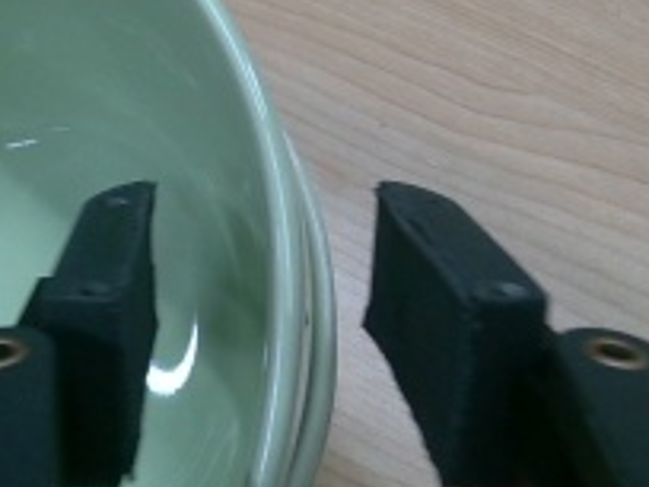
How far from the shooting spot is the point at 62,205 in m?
0.144

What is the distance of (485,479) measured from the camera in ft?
0.257

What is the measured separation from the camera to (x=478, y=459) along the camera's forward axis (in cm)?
7.7

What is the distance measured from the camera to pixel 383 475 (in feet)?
0.539

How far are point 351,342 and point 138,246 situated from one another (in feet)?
0.357

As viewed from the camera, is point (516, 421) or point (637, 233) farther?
point (637, 233)

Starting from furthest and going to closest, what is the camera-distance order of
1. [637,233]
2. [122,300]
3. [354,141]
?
[354,141]
[637,233]
[122,300]

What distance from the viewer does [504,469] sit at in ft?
0.257

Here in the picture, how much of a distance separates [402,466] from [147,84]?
10.4cm

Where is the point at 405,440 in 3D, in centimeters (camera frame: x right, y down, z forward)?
(1.8, 4.5, 16.7)

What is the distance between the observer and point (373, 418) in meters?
0.170

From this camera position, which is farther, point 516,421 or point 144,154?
point 144,154

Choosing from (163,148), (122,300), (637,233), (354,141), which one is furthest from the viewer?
(354,141)

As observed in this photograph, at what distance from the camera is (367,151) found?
0.205 m

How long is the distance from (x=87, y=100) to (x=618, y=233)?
0.442 feet

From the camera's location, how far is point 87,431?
6.9cm

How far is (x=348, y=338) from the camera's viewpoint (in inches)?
7.06

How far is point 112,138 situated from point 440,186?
0.329 ft

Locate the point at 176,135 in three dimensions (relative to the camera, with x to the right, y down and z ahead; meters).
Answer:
(-0.026, -0.019, 0.117)

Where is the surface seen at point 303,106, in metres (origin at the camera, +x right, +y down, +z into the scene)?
(-0.007, -0.042, 0.214)

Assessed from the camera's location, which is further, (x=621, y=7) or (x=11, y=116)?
(x=621, y=7)

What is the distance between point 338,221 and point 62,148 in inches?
3.33
